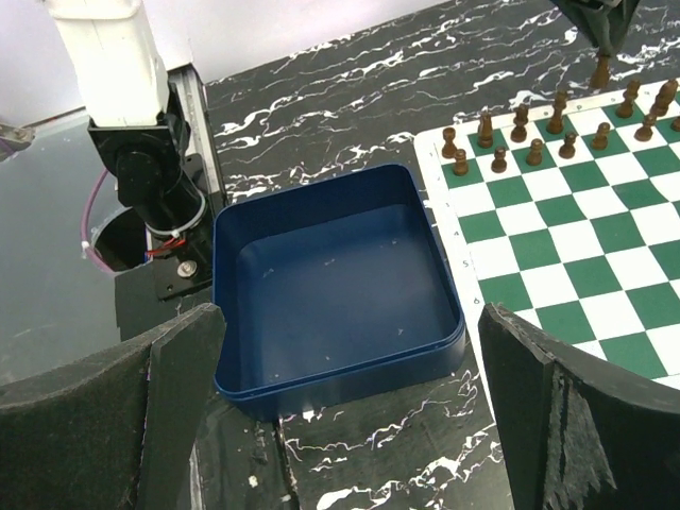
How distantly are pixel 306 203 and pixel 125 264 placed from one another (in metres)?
0.21

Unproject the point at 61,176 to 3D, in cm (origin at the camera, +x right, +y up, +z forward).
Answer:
(-35.6, 10.0, 61.4)

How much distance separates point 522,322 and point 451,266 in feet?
0.95

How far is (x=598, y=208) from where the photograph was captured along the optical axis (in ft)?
1.33

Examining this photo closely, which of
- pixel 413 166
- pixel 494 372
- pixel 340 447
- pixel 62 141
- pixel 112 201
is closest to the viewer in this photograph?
pixel 494 372

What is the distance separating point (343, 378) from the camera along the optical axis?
12.55 inches

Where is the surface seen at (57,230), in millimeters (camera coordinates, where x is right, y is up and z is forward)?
(-325, 29, 553)

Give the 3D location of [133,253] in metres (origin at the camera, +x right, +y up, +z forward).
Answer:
(-0.220, 0.002, 0.507)

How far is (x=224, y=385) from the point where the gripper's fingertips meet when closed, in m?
0.23

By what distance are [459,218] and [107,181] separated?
1.407ft

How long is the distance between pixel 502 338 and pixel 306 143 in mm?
462

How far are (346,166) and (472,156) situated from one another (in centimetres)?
13.6

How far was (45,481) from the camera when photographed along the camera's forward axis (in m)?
0.07

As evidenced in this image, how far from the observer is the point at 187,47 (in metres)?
0.68

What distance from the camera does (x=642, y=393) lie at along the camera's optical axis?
0.07 m

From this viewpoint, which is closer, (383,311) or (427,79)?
(383,311)

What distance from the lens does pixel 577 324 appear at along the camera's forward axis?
0.35 meters

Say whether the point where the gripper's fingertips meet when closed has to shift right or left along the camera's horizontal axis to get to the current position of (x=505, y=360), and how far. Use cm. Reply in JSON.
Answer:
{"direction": "right", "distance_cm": 4.1}

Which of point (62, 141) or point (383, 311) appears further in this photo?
point (62, 141)

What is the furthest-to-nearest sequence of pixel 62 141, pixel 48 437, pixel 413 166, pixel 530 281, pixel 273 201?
pixel 62 141 → pixel 413 166 → pixel 273 201 → pixel 530 281 → pixel 48 437

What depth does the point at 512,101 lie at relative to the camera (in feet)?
1.69

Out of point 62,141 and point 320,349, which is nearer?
point 320,349

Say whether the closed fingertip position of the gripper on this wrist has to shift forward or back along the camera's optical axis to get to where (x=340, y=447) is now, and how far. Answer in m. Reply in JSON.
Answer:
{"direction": "forward", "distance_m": 0.188}

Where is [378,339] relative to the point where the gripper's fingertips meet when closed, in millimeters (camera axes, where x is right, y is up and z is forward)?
(30, -50, 229)

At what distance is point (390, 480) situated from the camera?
31.6 centimetres

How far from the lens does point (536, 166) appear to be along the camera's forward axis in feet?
1.48

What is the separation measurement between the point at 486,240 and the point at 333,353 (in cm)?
17.0
